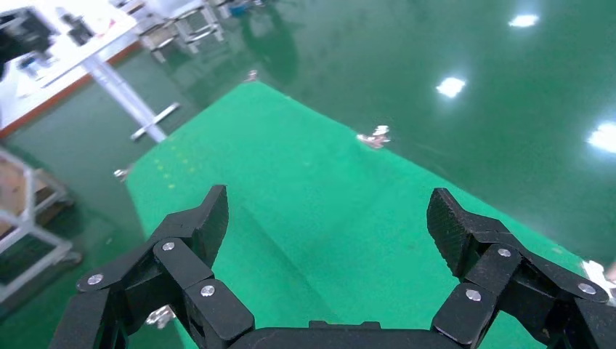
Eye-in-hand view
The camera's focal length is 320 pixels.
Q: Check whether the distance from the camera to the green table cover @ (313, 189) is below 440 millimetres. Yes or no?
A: no
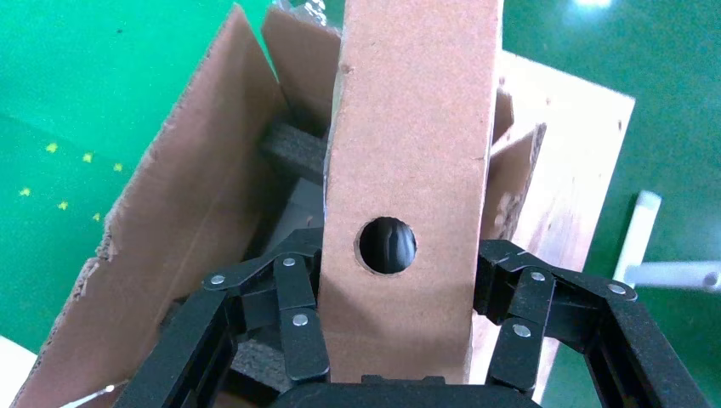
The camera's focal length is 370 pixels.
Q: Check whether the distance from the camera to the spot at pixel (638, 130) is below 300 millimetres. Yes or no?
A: no
